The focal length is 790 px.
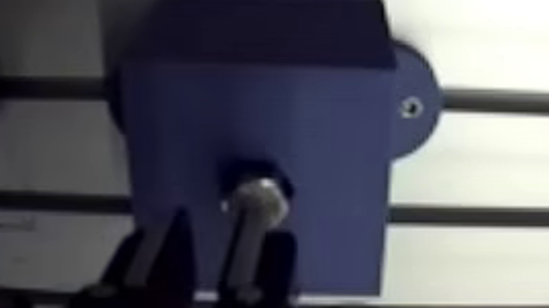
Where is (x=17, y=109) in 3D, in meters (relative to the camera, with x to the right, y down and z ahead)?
(-0.101, -0.018, 0.294)

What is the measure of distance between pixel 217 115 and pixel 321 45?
0.117 feet

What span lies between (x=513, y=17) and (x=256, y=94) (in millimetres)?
109

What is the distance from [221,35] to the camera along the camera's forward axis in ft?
0.747

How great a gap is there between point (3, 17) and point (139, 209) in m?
0.104

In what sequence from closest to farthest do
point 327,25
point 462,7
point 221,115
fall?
point 221,115 < point 327,25 < point 462,7

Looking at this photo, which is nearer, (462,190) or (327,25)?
(327,25)

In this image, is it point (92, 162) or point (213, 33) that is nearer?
point (213, 33)

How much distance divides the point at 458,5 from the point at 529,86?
0.042m

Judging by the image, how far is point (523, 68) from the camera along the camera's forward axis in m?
0.272

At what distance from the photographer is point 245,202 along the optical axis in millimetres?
211

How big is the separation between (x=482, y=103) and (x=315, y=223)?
3.84 inches

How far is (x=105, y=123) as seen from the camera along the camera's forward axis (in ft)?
0.966

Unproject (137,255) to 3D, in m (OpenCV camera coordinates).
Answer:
(-0.028, 0.021, 0.157)

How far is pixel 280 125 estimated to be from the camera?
21.3 cm

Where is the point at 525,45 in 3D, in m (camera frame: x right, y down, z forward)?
(0.089, -0.039, 0.269)

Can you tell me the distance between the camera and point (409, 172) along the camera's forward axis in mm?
295

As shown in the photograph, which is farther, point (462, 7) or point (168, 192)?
point (462, 7)

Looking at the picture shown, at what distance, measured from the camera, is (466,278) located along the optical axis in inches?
12.45

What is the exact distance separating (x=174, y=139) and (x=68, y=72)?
88 millimetres

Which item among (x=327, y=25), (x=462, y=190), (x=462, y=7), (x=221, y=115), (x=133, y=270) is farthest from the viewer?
(x=462, y=190)

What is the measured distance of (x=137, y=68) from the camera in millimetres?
207

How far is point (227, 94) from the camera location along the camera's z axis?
0.210 metres
